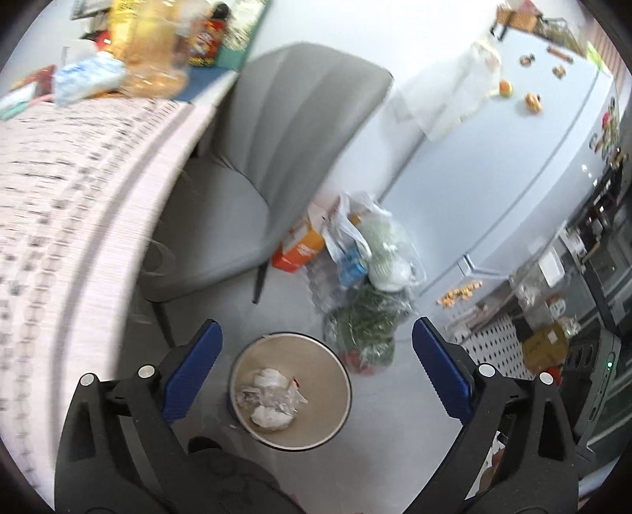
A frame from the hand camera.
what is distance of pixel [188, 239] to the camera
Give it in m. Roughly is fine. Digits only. 0.49
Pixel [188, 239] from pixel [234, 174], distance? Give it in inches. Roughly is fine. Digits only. 12
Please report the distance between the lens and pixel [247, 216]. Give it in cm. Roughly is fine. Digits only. 60
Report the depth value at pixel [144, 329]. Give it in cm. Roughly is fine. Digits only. 68
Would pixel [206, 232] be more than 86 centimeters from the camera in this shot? Nope.
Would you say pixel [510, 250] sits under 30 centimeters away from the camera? Nope.
